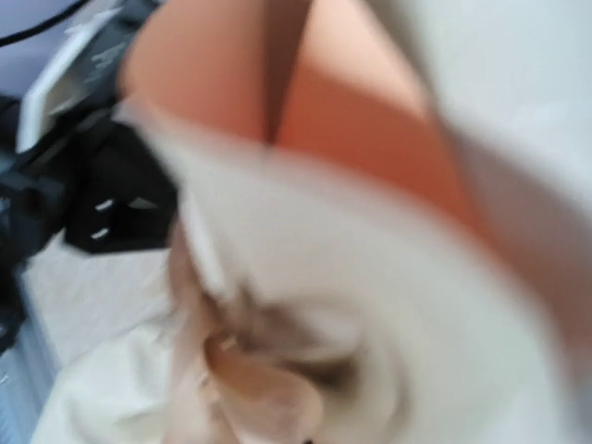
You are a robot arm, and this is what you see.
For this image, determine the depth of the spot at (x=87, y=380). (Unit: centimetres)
21.5 cm
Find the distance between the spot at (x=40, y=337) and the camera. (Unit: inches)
15.2 in
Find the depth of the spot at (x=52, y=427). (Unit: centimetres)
23.1 cm
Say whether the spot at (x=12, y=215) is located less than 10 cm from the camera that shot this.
No
